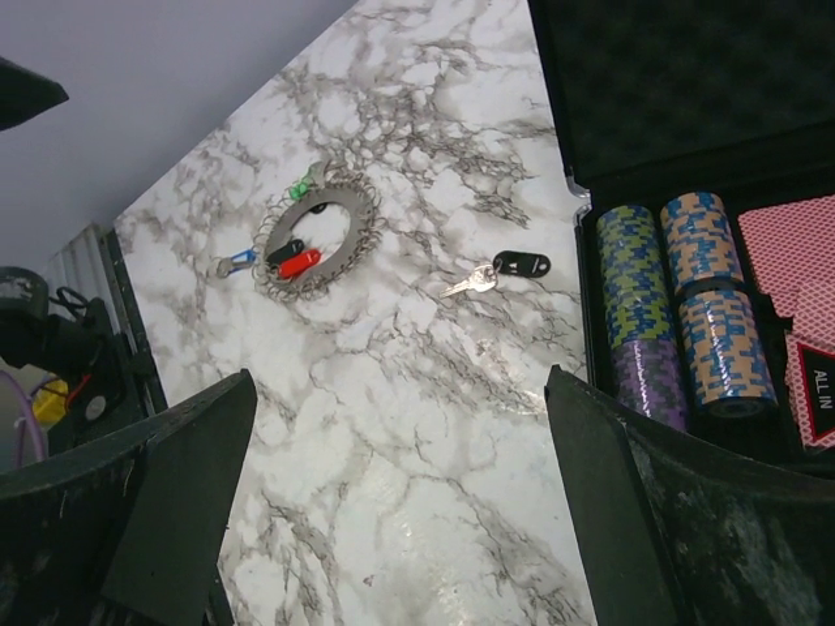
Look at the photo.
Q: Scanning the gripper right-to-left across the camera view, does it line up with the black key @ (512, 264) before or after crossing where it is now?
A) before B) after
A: A) before
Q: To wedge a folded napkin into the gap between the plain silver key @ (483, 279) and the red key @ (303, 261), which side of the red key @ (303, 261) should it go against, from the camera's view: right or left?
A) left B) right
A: B) right
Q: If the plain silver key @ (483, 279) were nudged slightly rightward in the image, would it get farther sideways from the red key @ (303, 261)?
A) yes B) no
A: A) yes
